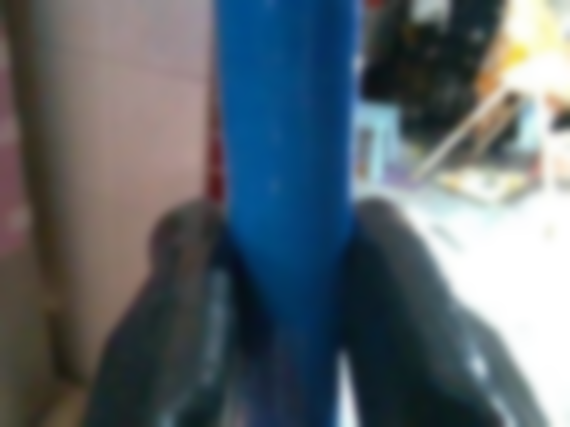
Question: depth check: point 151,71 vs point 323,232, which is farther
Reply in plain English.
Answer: Farther: point 151,71

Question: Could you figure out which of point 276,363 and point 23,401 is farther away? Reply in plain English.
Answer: Point 23,401.

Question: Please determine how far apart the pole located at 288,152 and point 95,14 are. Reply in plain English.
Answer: That's roughly 0.78 meters.

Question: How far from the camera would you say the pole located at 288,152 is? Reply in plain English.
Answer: 0.07 meters from the camera.

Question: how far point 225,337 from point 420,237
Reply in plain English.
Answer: That's roughly 0.04 meters.

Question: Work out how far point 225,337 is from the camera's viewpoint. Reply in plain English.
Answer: 0.06 meters from the camera.

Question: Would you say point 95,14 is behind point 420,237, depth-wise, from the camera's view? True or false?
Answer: True.

